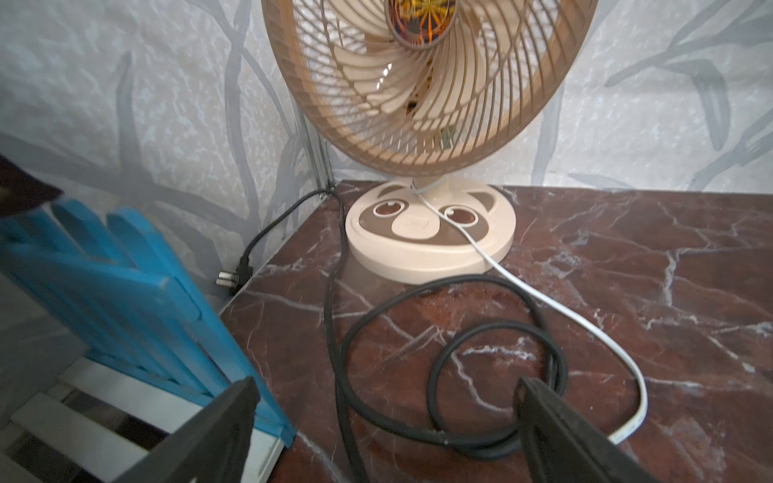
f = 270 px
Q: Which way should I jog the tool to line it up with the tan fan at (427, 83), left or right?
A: Right.
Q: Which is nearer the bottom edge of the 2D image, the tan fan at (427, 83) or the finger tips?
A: The finger tips.
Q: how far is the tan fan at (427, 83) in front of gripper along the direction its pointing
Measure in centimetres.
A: 17.8 centimetres.
